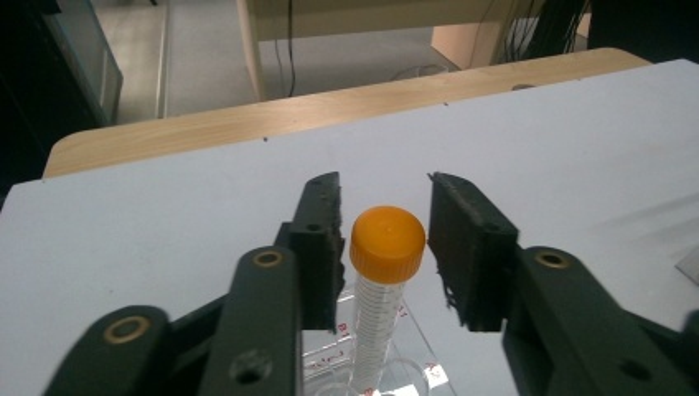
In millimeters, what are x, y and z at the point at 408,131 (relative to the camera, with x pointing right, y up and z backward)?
(58, 66, -354)

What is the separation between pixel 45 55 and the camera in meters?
1.007

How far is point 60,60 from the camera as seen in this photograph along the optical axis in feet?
3.428

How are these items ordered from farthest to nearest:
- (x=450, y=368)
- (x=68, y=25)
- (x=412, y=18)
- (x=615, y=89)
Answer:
(x=412, y=18)
(x=68, y=25)
(x=615, y=89)
(x=450, y=368)

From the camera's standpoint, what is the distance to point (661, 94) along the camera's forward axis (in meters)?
0.426

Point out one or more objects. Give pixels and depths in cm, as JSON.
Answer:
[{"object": "orange cap", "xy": [388, 243], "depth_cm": 8.5}]

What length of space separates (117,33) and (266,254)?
2.892 metres

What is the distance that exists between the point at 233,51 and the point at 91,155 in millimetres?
2036

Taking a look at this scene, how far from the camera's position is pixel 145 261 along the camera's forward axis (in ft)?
0.770

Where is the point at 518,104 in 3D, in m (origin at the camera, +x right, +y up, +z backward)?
(0.189, 0.104, -0.398)

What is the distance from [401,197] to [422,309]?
9.8 cm

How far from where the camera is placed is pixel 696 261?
0.232m

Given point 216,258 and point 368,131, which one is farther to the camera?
point 368,131

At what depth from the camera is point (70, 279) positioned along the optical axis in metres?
0.223

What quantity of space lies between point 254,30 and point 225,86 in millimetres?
546

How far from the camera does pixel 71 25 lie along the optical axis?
118.7 cm

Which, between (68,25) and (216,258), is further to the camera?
(68,25)

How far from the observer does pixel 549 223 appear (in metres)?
0.272
